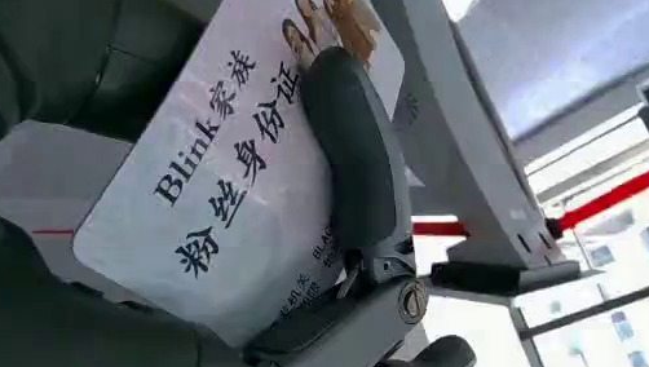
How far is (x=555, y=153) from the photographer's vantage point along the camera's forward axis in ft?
11.285

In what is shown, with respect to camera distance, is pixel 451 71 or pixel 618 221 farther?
pixel 618 221

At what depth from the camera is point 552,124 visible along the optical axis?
339.8 centimetres

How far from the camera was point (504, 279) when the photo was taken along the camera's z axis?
1078mm

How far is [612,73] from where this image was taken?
9.685ft

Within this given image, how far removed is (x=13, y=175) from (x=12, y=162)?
0.094 meters

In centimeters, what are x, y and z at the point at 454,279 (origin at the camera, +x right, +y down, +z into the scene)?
(27.4, 20.3, 115.0)

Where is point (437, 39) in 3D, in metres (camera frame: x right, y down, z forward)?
(0.290, -0.365, 1.418)

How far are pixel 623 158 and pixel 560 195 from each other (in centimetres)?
45.5

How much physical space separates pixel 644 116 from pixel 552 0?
62.35 inches

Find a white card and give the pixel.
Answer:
(215, 181)

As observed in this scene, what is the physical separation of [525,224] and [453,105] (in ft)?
1.074

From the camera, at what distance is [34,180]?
2.150 meters

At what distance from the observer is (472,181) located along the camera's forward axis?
1.200 m

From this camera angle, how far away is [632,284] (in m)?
3.258

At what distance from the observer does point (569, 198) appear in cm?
357.4
